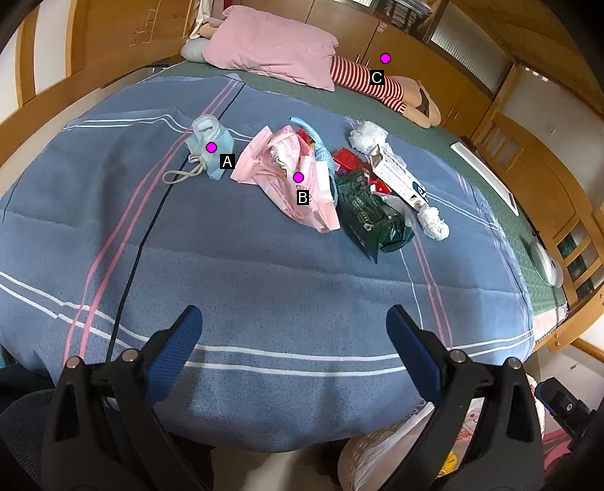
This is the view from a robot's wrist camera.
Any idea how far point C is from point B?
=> roughly 54.8 inches
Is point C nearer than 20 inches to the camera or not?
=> nope
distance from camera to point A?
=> roughly 9.6 inches
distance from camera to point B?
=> roughly 9.4 inches
